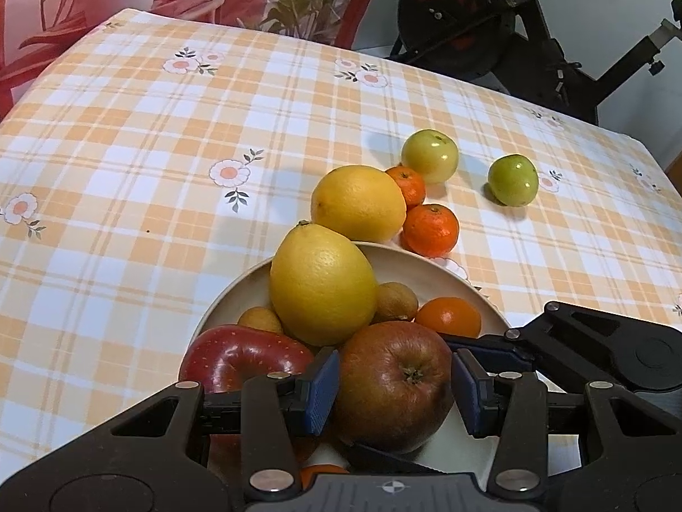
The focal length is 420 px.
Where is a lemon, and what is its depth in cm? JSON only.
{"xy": [359, 201], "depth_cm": 24.8}
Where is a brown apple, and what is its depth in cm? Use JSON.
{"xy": [395, 385], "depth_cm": 15.9}
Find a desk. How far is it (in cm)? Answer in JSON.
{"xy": [123, 159], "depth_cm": 26.4}
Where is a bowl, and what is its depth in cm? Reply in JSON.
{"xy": [403, 260], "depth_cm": 25.9}
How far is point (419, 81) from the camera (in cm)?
48.1
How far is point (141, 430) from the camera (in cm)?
7.4
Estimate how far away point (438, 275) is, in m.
0.26
